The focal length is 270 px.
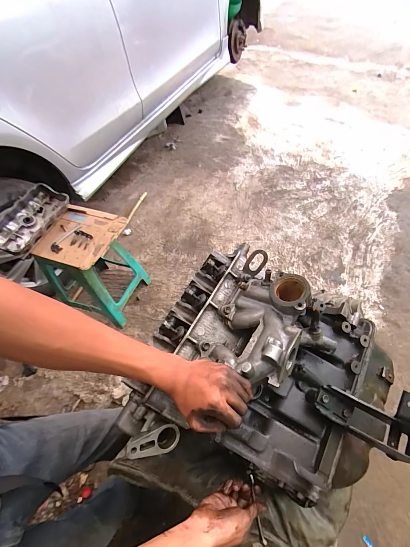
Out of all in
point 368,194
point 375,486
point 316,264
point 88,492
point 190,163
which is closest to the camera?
point 375,486

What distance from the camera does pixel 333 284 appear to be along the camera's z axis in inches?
55.57

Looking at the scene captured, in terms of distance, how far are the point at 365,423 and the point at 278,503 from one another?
9.35 inches

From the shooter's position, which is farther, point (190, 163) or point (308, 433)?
point (190, 163)

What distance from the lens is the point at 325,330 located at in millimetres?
520

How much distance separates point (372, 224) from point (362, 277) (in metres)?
0.402

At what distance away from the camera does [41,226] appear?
1.203m

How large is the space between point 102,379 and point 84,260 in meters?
0.549

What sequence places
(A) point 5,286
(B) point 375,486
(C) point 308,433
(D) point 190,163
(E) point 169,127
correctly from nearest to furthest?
1. (A) point 5,286
2. (C) point 308,433
3. (B) point 375,486
4. (D) point 190,163
5. (E) point 169,127

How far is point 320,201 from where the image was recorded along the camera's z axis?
1.758 meters

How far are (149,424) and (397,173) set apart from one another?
2184mm

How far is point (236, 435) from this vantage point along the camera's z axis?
417 millimetres

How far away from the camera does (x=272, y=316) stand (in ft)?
1.393

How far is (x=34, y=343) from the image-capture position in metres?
0.284

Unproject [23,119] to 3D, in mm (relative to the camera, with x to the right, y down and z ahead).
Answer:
(-693, -592, 1228)

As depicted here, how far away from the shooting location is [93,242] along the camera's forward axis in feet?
3.772

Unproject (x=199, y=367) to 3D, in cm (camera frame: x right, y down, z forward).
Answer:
(-0.6, 13.5, 37.8)

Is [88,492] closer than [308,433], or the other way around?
[308,433]

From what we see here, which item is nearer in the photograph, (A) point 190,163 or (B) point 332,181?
(B) point 332,181

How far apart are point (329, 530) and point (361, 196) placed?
1809mm

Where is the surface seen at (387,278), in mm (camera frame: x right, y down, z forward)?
(964, 29, 1336)

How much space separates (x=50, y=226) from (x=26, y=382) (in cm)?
70.4

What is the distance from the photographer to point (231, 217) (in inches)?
69.87
